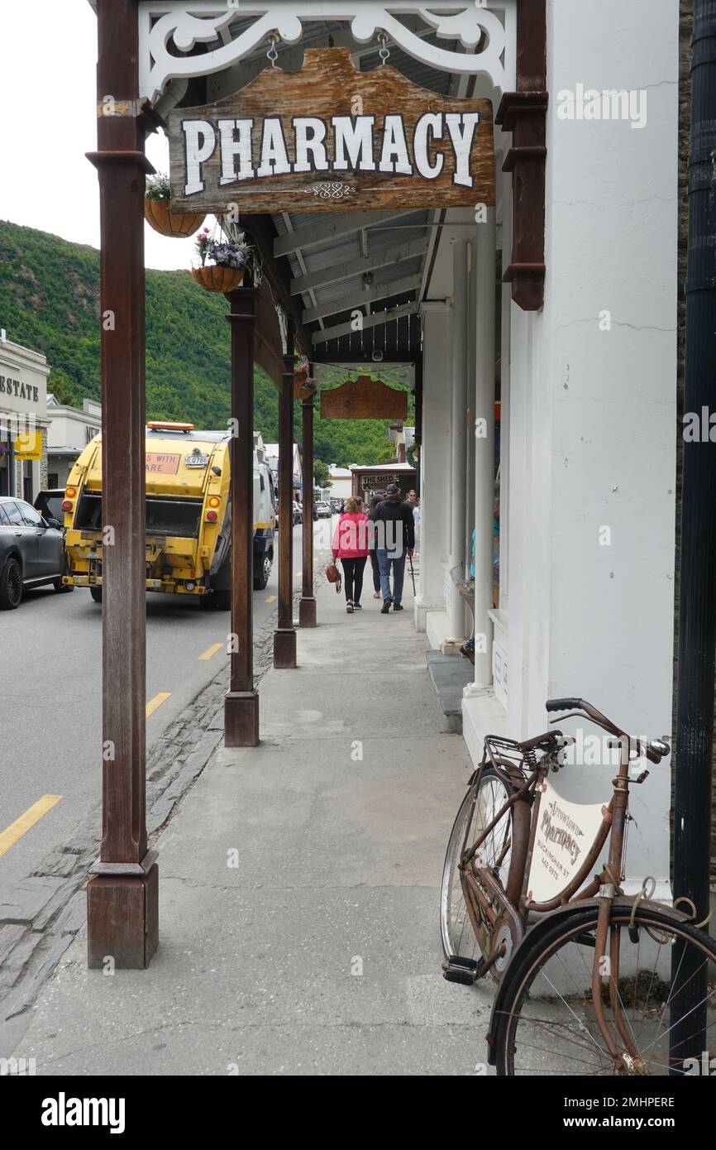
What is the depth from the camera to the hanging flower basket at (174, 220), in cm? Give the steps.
Opposite edges: (144, 200), (203, 223)
Real size across the line of sight ≈ 29.5 cm
Apparent size = √((203 − 144)² + (223 − 200)²) = 63 px
Focal length ≈ 980 px
Distance from the camera = focal length × real size ÷ apparent size = 980 × 29.5 ÷ 63 = 458.9 cm
